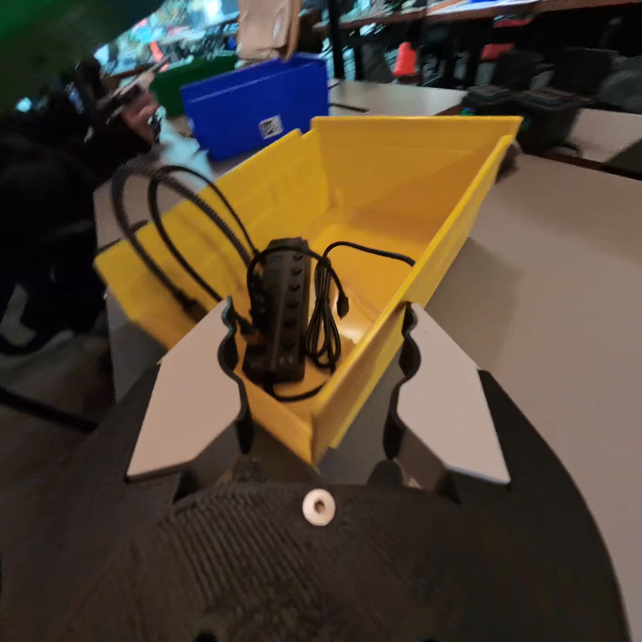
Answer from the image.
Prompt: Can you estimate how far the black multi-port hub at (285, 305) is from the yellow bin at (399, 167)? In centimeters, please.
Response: approx. 19.6 centimeters

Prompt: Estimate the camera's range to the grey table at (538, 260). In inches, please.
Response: approx. 10.1 inches

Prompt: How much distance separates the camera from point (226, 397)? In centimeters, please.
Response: approx. 7.6 centimeters

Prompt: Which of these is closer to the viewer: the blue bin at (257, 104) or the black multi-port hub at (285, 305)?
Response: the black multi-port hub

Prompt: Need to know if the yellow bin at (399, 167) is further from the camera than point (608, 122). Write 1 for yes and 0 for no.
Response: 0

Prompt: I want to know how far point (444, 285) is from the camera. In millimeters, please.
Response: approx. 258 millimeters

